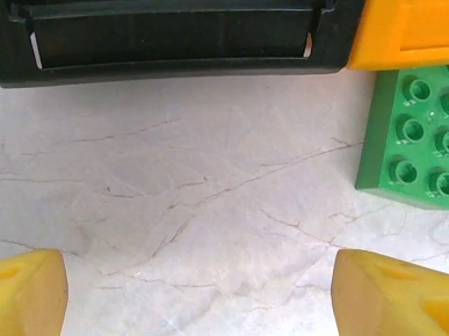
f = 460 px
The flat green eight-stud brick at (415,134), when compared with the small black rectangular plastic bin at (169,38) in the photo, sits on the right.
For the flat green eight-stud brick at (415,134) versus the small black rectangular plastic bin at (169,38) in the camera frame, the vertical direction is down.
